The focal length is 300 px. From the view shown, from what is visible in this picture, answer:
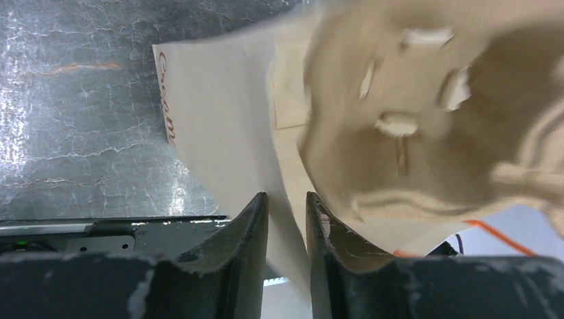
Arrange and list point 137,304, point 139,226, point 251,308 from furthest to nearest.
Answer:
point 139,226, point 251,308, point 137,304

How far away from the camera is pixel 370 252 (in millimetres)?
75

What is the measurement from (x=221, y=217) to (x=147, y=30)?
24.3 centimetres

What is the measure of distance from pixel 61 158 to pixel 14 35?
0.111 m

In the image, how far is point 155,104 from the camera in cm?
32.3

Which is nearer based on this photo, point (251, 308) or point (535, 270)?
point (535, 270)

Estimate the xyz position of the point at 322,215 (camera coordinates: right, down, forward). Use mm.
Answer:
(15, 21, 110)

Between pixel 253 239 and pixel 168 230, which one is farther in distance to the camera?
pixel 168 230

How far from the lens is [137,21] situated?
0.952 feet

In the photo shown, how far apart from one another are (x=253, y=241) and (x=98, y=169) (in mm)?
286

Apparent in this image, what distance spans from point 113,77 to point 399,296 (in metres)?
0.331

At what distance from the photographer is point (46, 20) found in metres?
0.257

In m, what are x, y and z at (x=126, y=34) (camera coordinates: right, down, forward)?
(-0.151, -0.121, 0.289)

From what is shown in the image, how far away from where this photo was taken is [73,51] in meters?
0.273

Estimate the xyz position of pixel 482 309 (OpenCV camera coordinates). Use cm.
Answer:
(2.0, 1.5, 2.9)

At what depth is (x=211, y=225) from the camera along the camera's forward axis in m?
0.408

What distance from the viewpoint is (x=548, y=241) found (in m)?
0.653

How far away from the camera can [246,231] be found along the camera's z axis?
94 millimetres

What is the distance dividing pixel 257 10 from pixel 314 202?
0.978ft

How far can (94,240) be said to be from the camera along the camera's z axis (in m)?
0.328

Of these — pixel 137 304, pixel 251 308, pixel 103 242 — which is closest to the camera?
pixel 137 304

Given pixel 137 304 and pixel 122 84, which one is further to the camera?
pixel 122 84

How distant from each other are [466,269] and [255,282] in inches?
3.05
